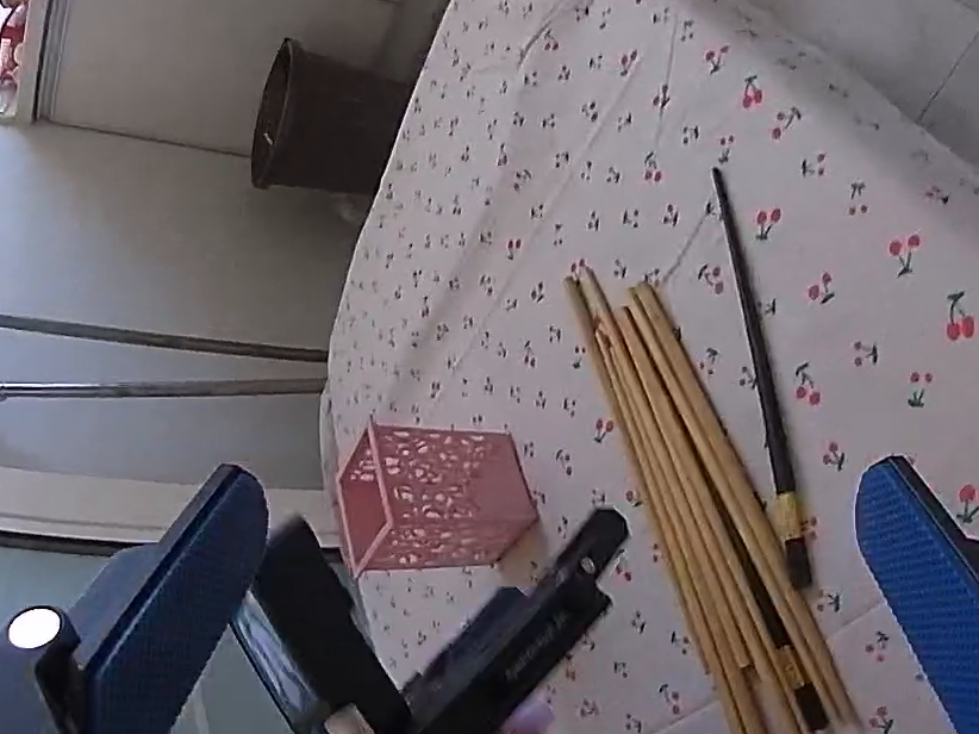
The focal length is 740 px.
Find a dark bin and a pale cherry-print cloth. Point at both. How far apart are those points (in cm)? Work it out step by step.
Dark bin: at (326, 117), depth ≈ 111.1 cm
Pale cherry-print cloth: at (591, 69), depth ≈ 45.3 cm
Gap across the image ≈ 41.0 cm
Depth gap = 111.1 - 45.3 = 65.8 cm
Total distance = √(gap across the image² + depth gap²) = √(41.0² + 65.8²) = 77.5 cm
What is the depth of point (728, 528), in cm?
31.4
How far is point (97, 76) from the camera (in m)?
1.137
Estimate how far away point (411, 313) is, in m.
0.612
